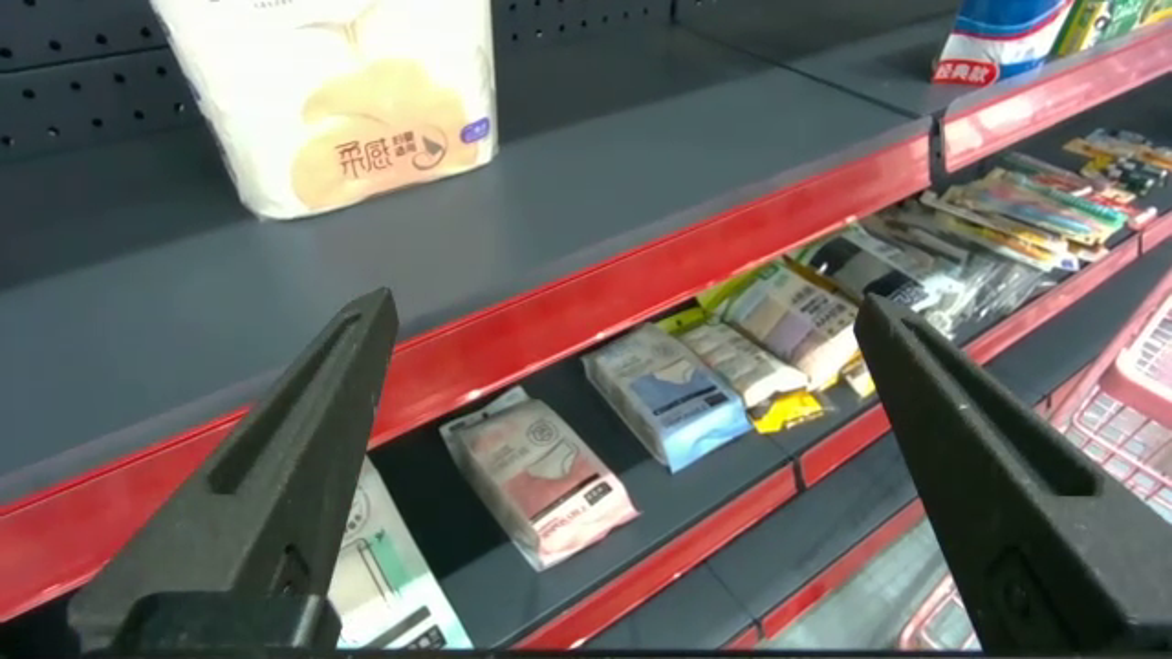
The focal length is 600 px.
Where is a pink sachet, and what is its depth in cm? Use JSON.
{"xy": [541, 480], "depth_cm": 66.6}
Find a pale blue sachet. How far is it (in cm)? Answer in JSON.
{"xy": [669, 396], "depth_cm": 73.9}
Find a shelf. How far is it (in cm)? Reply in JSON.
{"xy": [605, 183], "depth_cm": 37.4}
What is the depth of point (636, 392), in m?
0.747
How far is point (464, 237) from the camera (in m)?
0.335
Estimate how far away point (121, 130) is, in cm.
43.2
